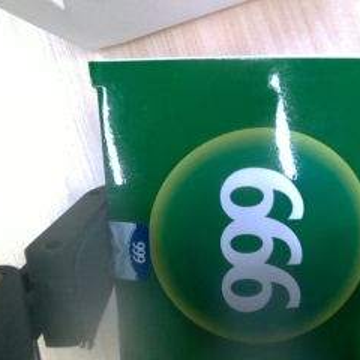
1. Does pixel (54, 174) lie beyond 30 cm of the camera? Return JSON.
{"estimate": false}
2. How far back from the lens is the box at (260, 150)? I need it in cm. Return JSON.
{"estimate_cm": 7.2}
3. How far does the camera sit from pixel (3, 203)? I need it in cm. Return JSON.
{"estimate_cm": 20.1}
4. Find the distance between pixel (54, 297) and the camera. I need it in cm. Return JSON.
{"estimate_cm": 7.0}
